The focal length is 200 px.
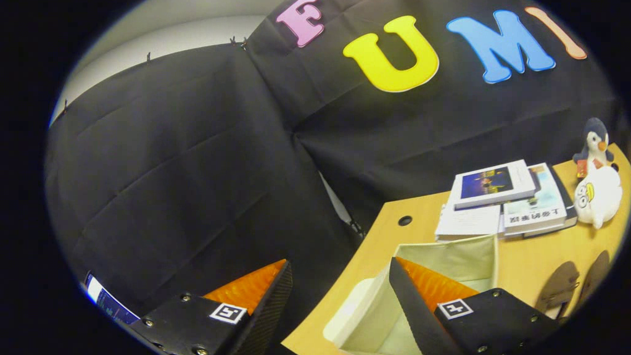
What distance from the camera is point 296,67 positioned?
2.704ft

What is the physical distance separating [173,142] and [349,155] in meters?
0.771

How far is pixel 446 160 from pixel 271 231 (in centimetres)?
77.6

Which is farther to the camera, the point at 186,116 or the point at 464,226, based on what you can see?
the point at 186,116

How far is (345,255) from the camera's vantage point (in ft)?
3.296

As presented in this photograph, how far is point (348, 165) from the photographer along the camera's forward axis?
951mm

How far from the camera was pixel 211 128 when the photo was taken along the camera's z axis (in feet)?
2.394

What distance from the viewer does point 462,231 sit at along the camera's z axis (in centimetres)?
36.0

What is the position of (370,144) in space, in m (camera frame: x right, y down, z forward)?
(0.233, -0.166, 0.836)

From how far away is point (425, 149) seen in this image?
0.697 metres

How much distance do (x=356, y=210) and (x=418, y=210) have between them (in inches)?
18.12

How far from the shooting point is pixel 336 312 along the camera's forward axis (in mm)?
457

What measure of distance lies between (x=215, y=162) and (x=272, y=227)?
1.241ft

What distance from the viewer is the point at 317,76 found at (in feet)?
2.600

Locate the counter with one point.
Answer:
(520, 268)

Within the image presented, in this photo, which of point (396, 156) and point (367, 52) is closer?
point (367, 52)

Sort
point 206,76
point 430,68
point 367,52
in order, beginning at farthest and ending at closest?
point 206,76 → point 367,52 → point 430,68

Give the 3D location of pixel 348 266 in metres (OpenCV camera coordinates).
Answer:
(0.106, 0.354, 0.634)

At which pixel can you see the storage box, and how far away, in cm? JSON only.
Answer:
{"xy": [451, 255], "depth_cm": 27.0}
